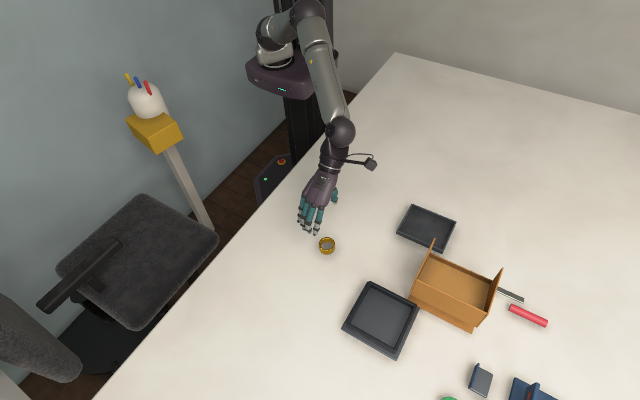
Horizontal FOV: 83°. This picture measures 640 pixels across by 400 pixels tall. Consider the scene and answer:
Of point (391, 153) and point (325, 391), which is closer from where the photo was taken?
point (325, 391)

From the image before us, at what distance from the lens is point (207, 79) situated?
192.0cm

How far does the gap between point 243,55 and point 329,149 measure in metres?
1.478

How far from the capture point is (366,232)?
1149mm

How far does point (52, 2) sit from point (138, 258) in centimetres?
91.9

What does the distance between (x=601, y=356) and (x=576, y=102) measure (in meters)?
1.074

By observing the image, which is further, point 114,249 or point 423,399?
point 114,249

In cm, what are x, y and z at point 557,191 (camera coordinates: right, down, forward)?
(80.3, -2.9, 122.1)

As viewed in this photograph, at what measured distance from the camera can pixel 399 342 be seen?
0.899m

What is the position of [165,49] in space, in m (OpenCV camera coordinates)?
(-0.698, -0.680, 1.632)

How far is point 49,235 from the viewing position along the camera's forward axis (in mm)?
1498

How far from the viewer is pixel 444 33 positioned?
2.226 meters

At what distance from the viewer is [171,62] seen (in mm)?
1686

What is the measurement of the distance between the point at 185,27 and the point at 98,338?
4.972 ft

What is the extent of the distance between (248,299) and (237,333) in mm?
97

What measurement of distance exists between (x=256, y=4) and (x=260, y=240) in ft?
4.958

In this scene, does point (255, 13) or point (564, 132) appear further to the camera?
point (255, 13)

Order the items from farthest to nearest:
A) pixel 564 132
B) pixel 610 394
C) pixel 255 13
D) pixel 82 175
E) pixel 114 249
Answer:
pixel 255 13, pixel 82 175, pixel 564 132, pixel 114 249, pixel 610 394

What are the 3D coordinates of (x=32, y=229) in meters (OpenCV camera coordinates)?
(-1.137, 0.117, 1.428)

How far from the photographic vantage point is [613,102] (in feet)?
6.579

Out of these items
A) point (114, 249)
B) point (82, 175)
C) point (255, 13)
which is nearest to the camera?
point (114, 249)

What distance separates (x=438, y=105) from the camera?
1534 millimetres

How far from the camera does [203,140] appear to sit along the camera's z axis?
2074mm
